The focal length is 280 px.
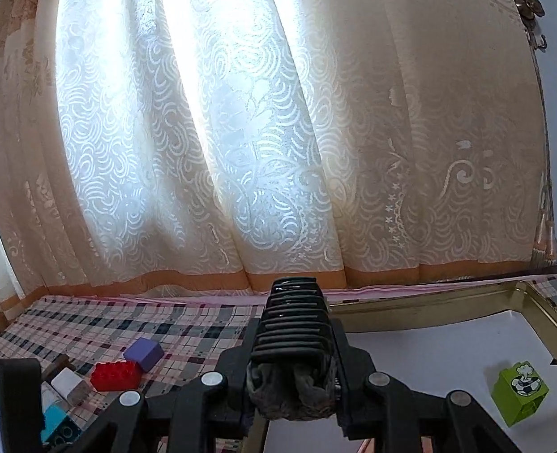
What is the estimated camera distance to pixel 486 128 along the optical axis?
0.250 m

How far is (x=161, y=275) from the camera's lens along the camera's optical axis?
460mm

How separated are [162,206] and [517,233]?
0.531 meters

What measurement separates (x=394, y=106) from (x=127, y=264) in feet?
1.584

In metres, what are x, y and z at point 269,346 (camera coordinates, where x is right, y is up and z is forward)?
(-0.003, -0.038, 0.081)

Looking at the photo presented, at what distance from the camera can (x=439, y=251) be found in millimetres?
325

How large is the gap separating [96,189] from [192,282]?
0.232m

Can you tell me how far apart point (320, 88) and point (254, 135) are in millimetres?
98

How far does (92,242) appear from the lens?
1.412ft

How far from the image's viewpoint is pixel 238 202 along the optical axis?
35.9cm

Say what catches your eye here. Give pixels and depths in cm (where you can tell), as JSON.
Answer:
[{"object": "green block", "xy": [521, 390]}, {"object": "gold-rimmed tray", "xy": [424, 301], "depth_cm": 24.6}]

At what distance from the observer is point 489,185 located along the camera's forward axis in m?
0.275

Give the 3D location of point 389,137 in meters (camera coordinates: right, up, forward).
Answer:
(0.126, 0.105, 0.290)

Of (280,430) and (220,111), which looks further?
(220,111)

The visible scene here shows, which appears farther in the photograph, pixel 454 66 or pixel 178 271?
pixel 178 271

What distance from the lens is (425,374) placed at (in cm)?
19.4

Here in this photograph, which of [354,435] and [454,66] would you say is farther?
[454,66]

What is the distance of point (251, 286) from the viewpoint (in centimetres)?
41.1
